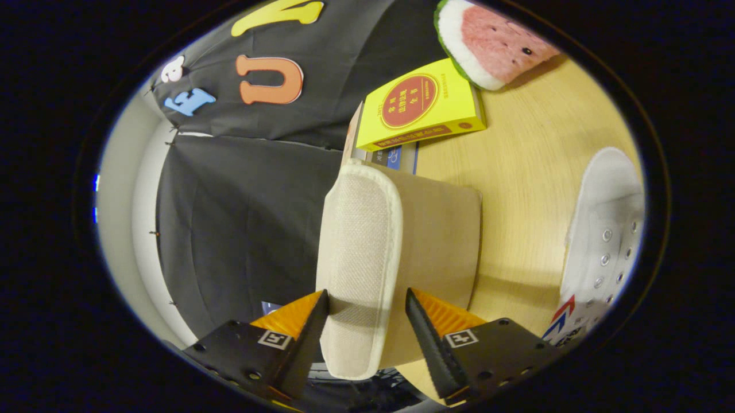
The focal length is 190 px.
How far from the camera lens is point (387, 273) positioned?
0.120 metres

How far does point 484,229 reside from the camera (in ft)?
0.654

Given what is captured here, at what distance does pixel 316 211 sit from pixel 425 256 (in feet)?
2.883

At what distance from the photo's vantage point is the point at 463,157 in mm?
243

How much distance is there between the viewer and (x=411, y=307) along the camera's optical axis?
118 mm

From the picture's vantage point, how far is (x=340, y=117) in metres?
0.674

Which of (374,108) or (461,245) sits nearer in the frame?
(461,245)

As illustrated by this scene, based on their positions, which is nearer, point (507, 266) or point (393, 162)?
point (507, 266)

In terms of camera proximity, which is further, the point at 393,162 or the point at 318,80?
the point at 318,80

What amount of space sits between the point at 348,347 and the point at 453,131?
32.5 centimetres

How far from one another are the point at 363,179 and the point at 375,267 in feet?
0.234

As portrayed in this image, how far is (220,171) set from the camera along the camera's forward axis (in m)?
0.804

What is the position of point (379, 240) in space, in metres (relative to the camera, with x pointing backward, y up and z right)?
(-0.123, -0.022, 0.004)

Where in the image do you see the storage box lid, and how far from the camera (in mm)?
(359, 269), 123 mm

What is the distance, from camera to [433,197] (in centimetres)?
16.7

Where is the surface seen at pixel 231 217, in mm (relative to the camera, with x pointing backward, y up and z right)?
(-837, -45, -814)

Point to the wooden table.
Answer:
(534, 171)

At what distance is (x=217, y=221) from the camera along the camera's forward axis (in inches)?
31.63

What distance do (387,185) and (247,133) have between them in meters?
1.118
